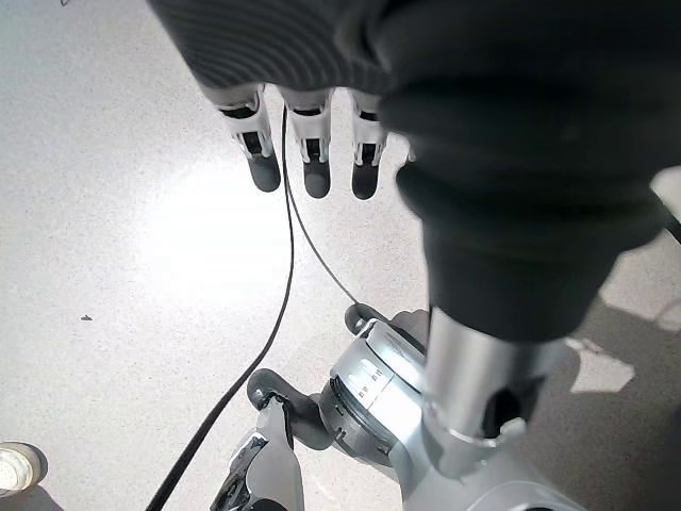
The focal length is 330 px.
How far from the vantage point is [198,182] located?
1.946ft

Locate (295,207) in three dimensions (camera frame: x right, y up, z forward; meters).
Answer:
(-0.070, 0.135, 0.599)

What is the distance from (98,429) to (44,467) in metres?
0.14

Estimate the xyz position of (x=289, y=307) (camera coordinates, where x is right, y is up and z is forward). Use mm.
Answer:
(-81, -50, 600)

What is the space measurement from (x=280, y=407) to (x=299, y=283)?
213 mm

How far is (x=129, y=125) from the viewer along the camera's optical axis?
0.60 m

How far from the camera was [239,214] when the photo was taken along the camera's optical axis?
0.59 m

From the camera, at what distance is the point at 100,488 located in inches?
24.29

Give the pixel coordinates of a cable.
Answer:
(283, 308)

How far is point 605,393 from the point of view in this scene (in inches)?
25.74

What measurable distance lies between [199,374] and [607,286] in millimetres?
814

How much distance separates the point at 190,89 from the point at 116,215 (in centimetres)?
26.3

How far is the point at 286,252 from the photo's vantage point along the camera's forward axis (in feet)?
1.95

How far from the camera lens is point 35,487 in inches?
24.53

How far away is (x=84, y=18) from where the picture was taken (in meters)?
0.59
